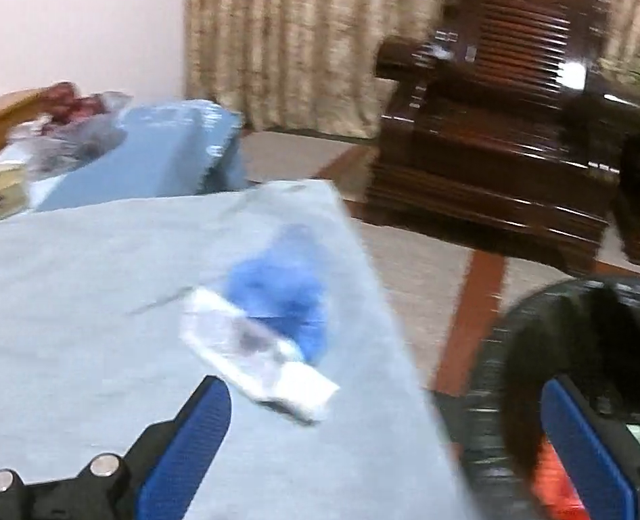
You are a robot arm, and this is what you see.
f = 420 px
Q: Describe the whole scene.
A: A table with a pale blue cover holds a crumpled blue item and a white packet-like item, with gripper fingers showing at the bottom of the view. A black-lined bin stands to the right of the table. Behind are a glossy dark wooden chair, patterned curtains and another blue-covered surface with a plastic bag on it.
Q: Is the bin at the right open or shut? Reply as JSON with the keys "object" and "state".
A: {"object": "bin", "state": "open"}
Q: depth of the point located at column 282, row 287
(in centimeters)
A: Approx. 26.4 cm
Q: How far does the camera sit from the spot at pixel column 398, row 341? (in centimeters)
A: Approx. 28.6 cm
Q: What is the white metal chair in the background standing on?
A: The chair is dark brown wood, not white metal; it stands on a tiled floor.
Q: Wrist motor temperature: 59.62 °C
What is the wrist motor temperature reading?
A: 59.62 °C
Q: Hey, which is nearer the camera, the spot at pixel column 358, row 53 or the point located at column 262, row 362?
A: The point located at column 262, row 362
